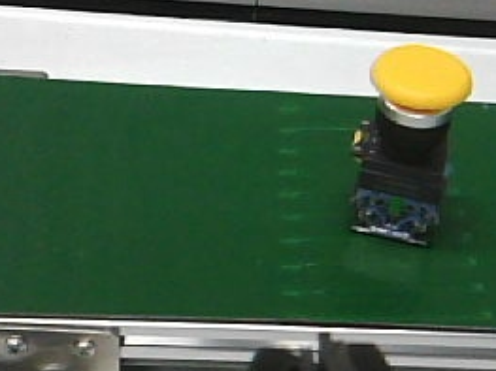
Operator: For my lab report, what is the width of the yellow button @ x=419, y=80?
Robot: 36 mm
